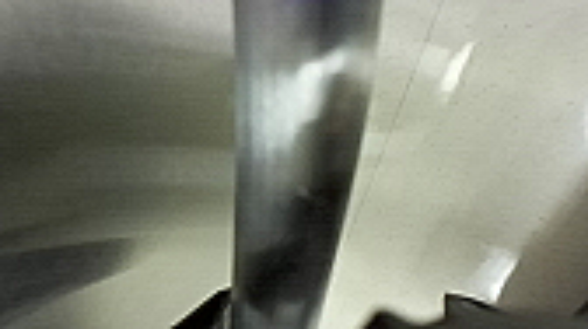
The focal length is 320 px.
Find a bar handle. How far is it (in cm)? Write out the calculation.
Location: (302, 176)
Edges: (237, 163), (356, 165)
Apparent size = sqrt((356 - 237)^2 + (165 - 163)^2) = 119 px
True size ≈ 3.4 cm
Distance from the camera = focal length * true size / apparent size = 320 * 3.4 / 119 = 9.1 cm
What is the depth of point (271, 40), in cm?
7.1
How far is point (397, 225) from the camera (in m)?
0.796
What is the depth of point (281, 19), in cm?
6.9
